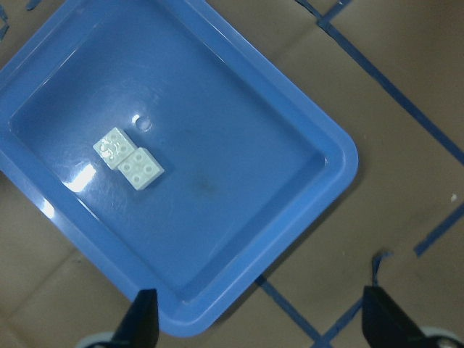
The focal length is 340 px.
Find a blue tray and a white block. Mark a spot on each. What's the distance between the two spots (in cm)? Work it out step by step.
Blue tray: pixel (255, 159), depth ≈ 35.8 cm
White block: pixel (141, 168), depth ≈ 34.5 cm
Gap in the image plane ≈ 11.8 cm
Depth gap = 35.8 - 34.5 = 1.3 cm
Distance = sqrt(gap in the image plane^2 + depth gap^2) = sqrt(11.8^2 + 1.3^2) = 11.9 cm
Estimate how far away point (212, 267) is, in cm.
35.9
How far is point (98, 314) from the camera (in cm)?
36.6
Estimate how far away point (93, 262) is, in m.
0.338
